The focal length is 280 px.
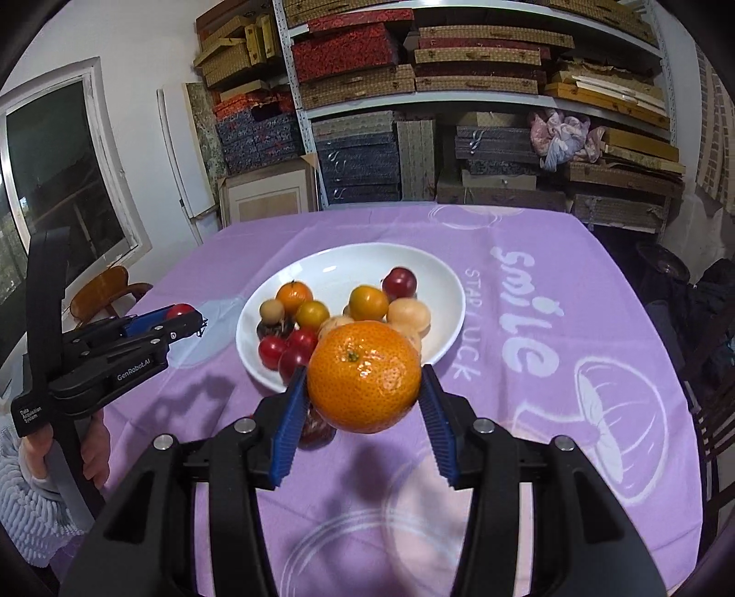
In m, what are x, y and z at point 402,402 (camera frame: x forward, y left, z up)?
(0.102, -0.015, -0.038)

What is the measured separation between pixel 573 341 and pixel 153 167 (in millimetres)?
1684

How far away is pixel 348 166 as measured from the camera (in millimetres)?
1251

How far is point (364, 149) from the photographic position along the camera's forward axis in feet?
3.866

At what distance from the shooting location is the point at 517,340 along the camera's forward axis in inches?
10.25

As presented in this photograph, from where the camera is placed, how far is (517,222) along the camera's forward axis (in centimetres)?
47.6

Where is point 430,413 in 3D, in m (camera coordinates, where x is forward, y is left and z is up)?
(0.095, -0.024, -0.040)

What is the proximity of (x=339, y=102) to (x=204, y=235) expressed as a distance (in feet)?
3.419

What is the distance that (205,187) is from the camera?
1356 millimetres

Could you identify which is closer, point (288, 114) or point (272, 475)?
point (272, 475)

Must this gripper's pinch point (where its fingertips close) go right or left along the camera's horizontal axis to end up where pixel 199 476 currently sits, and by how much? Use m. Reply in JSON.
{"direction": "left", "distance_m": 0.048}

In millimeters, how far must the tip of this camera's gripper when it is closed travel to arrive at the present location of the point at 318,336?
146

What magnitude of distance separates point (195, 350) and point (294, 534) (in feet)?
0.913

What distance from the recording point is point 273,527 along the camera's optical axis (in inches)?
6.14

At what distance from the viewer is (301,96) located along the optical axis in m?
1.041

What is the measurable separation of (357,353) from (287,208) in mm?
1372

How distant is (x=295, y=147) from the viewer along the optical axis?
128.1cm

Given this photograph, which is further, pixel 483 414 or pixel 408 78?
pixel 408 78

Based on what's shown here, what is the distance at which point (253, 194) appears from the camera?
52.95 inches

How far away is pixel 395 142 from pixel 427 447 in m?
1.259

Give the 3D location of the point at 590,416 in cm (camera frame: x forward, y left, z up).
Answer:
(17.4, -20.2, -10.1)

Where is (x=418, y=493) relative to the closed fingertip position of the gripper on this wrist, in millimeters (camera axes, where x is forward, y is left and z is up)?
(36, -38, -100)

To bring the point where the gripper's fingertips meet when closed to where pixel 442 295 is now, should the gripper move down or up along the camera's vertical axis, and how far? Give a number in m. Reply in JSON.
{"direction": "up", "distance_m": 0.044}

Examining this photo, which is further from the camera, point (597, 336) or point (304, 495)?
point (597, 336)

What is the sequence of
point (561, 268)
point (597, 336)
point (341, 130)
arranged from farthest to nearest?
point (341, 130) → point (561, 268) → point (597, 336)

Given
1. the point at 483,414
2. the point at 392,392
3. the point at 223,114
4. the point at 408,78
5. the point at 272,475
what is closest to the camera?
the point at 272,475

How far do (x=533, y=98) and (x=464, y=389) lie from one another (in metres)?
1.233
